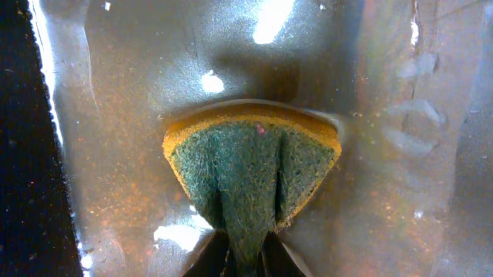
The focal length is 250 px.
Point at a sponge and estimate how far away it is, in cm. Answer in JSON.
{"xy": [252, 152], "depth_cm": 7.5}
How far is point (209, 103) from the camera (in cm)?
8.8
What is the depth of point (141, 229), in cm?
10.2
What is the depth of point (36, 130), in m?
0.086
